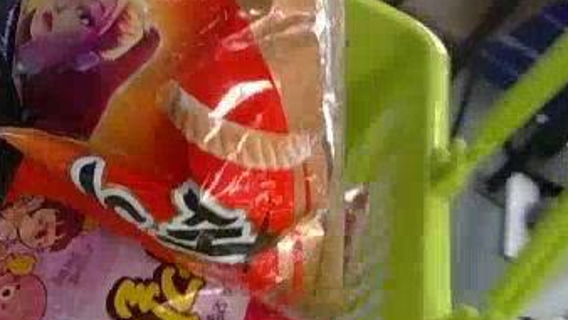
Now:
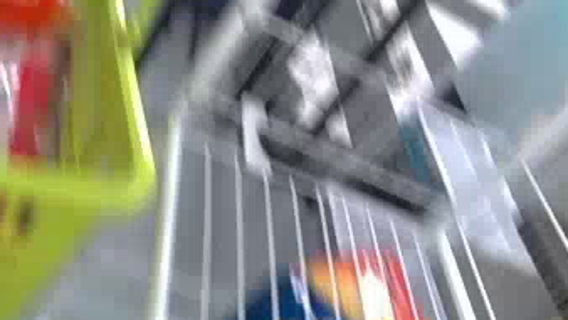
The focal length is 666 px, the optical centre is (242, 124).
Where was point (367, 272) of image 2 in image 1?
out of view
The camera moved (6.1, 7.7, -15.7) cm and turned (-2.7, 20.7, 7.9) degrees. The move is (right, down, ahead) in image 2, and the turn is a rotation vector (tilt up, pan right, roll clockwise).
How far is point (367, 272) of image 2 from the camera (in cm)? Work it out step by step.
Match in image 1: out of view, so can't triangulate
Depth by eye ≈ 49.1 cm
